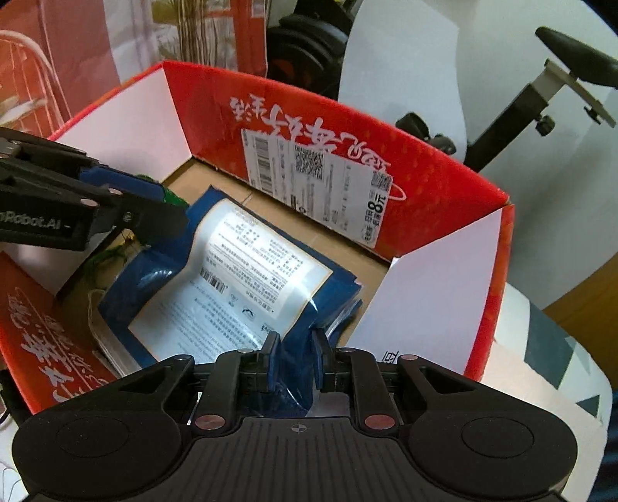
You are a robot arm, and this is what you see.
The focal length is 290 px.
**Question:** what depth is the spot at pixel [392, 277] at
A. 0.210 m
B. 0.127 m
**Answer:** A

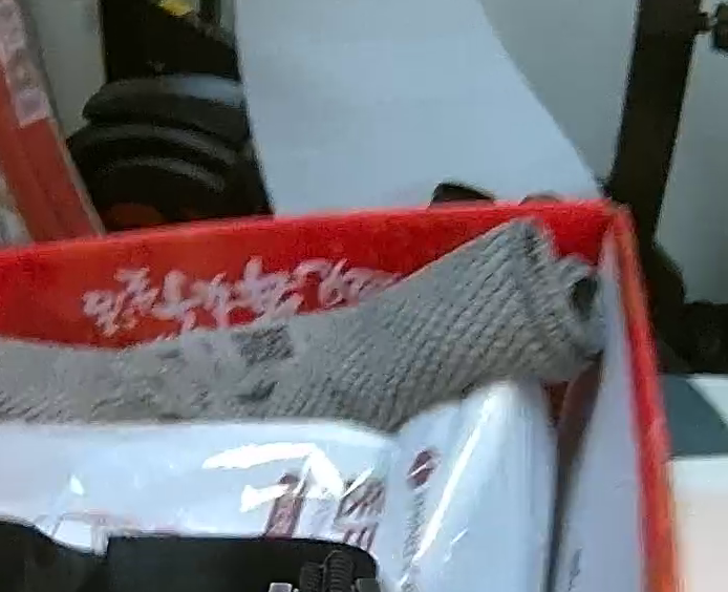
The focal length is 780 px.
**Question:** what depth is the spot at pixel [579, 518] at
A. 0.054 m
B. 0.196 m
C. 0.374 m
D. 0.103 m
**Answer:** B

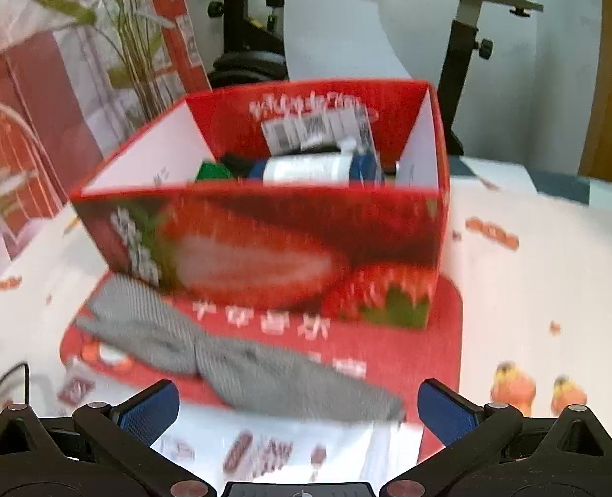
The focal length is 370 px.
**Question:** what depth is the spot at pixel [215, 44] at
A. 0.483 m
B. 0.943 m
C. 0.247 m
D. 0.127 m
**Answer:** B

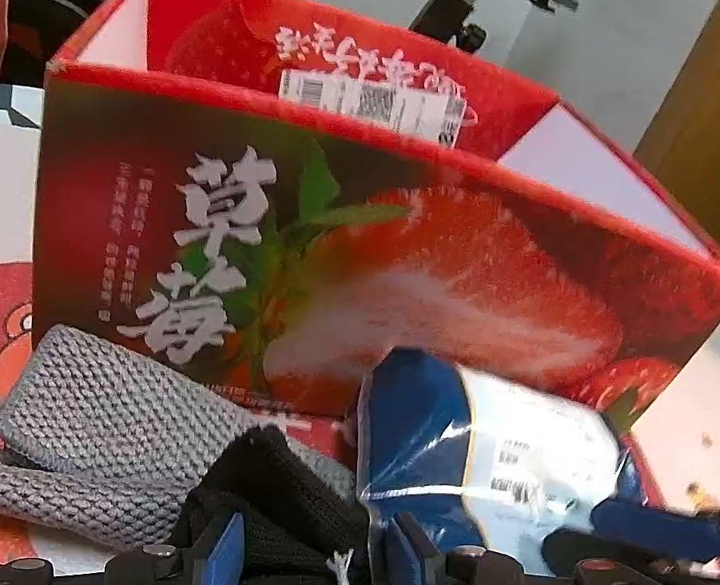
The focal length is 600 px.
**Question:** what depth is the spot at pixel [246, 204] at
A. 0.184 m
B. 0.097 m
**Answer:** A

